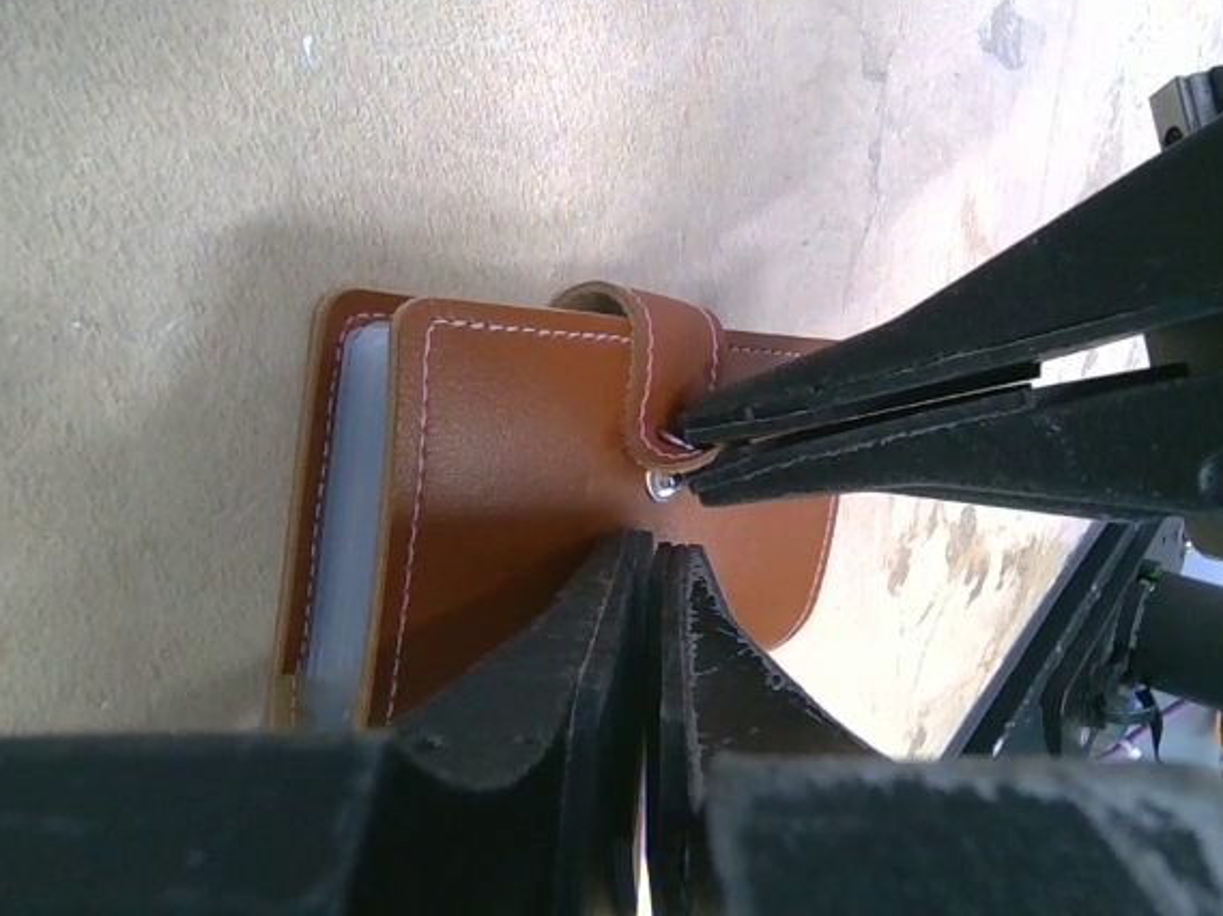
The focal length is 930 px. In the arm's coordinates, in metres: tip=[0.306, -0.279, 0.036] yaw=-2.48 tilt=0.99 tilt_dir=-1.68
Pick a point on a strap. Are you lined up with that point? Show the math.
Strap: at (675, 334)
Where the gripper would land if lowered vertically: (526, 515)
Gap right in the image ~ 0.007 m
Gap up in the image ~ 0.035 m
Image right, in the arm's axes = (cos(yaw), sin(yaw)) = (cos(-2.48), sin(-2.48)) = (-0.789, -0.614)
Image up, in the arm's axes = (-sin(yaw), cos(yaw)) = (0.614, -0.789)
Move = gap right * image right + gap up * image up = 0.007 * (-0.789, -0.614) + 0.035 * (0.614, -0.789) = (0.016, -0.032) m
New position = tip + move = (0.306, -0.279) + (0.016, -0.032) = (0.322, -0.311) m
Length of the move = sqrt(0.016**2 + (-0.032)**2) = 0.036 m
Lined up (within 0.02 m)? 0.036 >= 0.02, so no
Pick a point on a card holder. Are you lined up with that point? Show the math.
Card holder: at (493, 452)
Where the gripper would land if lowered vertically: (526, 515)
Gap right in the image ~ -0.027 m
Gap up in the image ~ 0.021 m
Image right, in the arm's axes = (cos(yaw), sin(yaw)) = (cos(-2.48), sin(-2.48)) = (-0.789, -0.614)
Image up, in the arm's axes = (-sin(yaw), cos(yaw)) = (0.614, -0.789)
Move = gap right * image right + gap up * image up = -0.027 * (-0.789, -0.614) + 0.021 * (0.614, -0.789) = (0.034, 0.000) m
New position = tip + move = (0.306, -0.279) + (0.034, 0.000) = (0.340, -0.279) m
Length of the move = sqrt(0.034**2 + 0.000**2) = 0.034 m
Lined up (within 0.02 m)? 0.034 >= 0.02, so no
